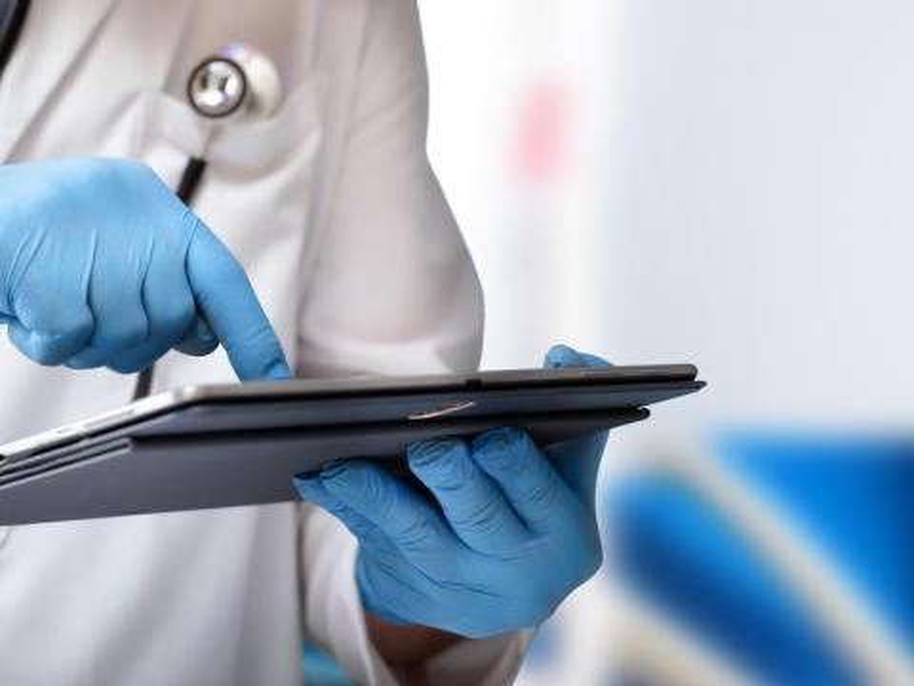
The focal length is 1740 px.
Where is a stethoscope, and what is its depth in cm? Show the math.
Location: (221, 103)
Endpoints: (134, 397), (248, 46)
Apparent size = √((248 − 134)² + (397 − 46)²) = 369 px
Actual size ≈ 17.9 cm
Depth = focal length × actual size / apparent size = 1740 × 17.9 / 369 = 84.4 cm
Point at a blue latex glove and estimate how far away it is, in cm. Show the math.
Location: (471, 526)
Endpoints: (360, 549), (593, 504)
Apparent size = √((593 − 360)² + (549 − 504)²) = 237 px
Actual size ≈ 10.0 cm
Depth = focal length × actual size / apparent size = 1740 × 10.0 / 237 = 73.4 cm
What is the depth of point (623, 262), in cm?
109.8
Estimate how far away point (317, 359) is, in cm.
90.6
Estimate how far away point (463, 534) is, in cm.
72.0
